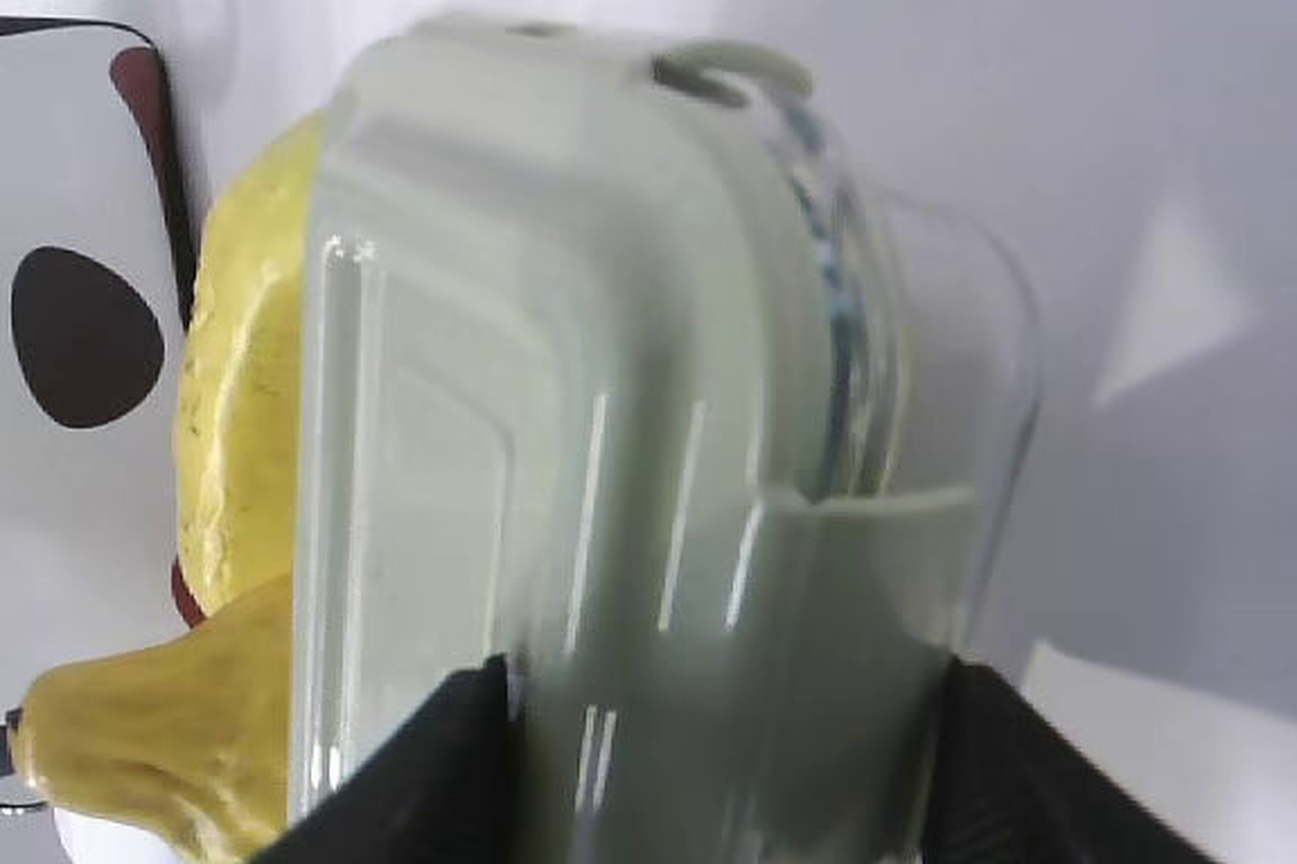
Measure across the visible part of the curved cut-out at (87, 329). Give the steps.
True size ≈ 5.1 cm
Opposite edges: (87, 258), (87, 427)
Size in pixels = 427 - 258 = 169 px
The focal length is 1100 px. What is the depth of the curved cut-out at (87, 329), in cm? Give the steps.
Depth = focal length · true size / size in pixels = 1100 · 5.1 / 169 = 33.2 cm
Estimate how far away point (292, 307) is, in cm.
24.2
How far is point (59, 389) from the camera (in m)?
0.319
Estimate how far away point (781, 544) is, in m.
0.090
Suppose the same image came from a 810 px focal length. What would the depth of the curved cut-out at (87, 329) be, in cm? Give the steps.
Depth = focal length · true size / size in pixels = 810 · 5.1 / 169 = 24.4 cm
